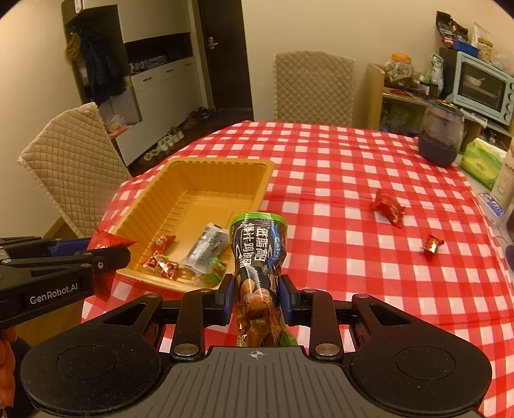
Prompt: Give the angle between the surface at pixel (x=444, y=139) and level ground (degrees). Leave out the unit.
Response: 81

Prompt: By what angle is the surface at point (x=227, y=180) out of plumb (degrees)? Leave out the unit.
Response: 14

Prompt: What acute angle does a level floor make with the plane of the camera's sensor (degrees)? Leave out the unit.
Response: 49

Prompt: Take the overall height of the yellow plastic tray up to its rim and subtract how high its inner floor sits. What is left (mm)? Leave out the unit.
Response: 64

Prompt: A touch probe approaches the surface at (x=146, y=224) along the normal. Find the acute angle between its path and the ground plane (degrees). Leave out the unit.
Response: 14

